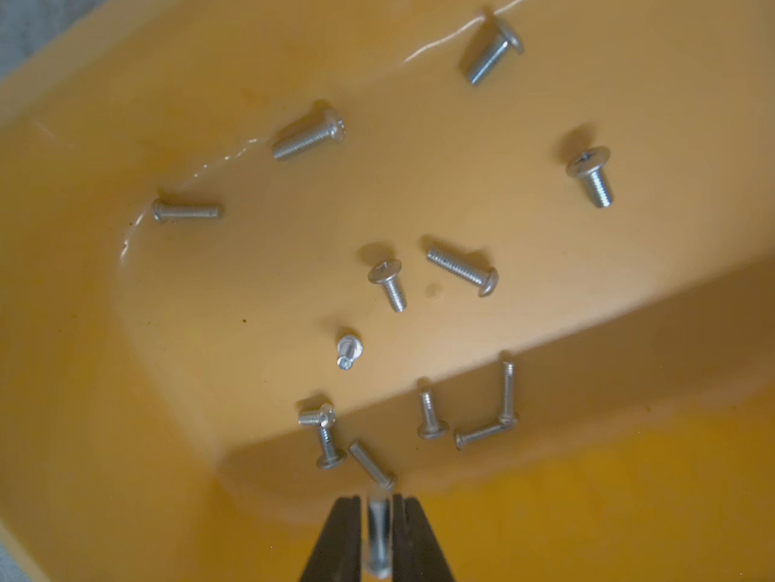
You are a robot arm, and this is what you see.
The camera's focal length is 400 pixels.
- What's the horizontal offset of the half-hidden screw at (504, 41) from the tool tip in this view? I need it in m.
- 0.032 metres right.
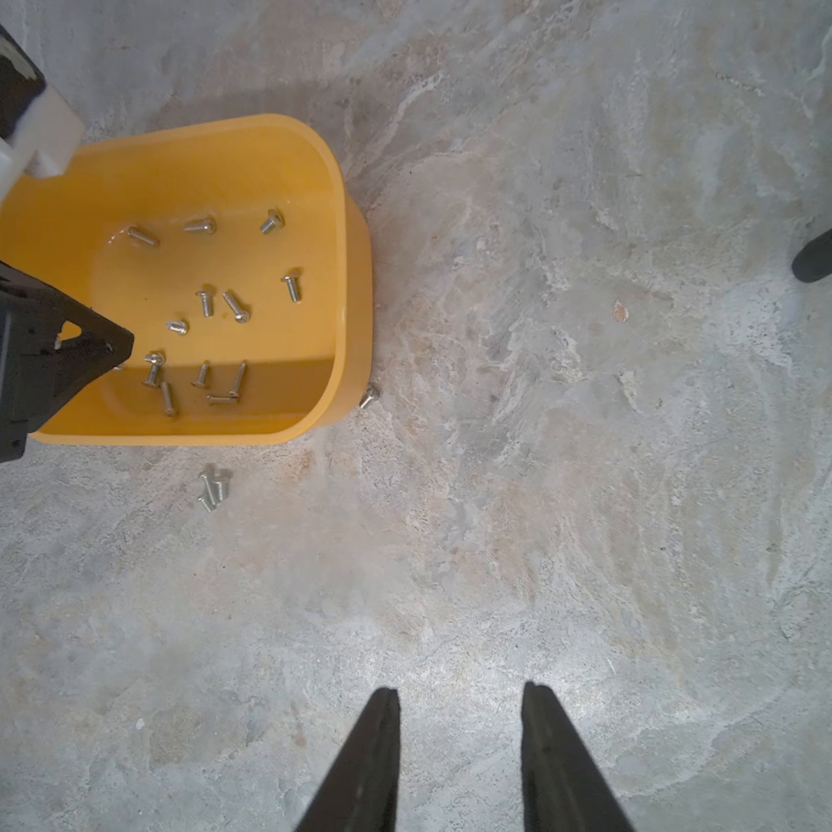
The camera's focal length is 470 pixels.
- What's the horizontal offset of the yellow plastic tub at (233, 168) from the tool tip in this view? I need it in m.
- 0.144 metres left.
